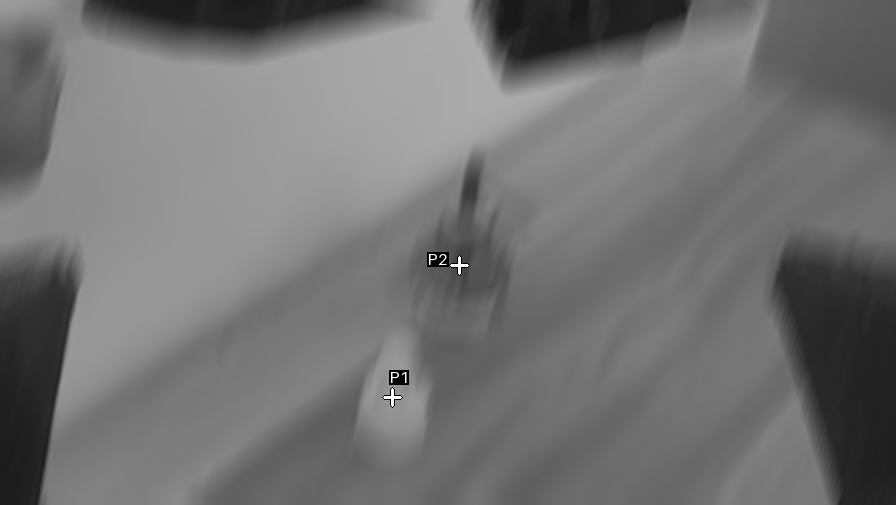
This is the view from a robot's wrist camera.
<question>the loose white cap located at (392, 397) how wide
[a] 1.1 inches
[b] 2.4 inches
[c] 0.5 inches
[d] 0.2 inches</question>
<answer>a</answer>
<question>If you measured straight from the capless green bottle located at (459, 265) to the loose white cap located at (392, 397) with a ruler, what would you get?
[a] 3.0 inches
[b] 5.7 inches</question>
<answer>a</answer>
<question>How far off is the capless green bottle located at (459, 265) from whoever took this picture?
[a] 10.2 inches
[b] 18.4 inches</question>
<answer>b</answer>
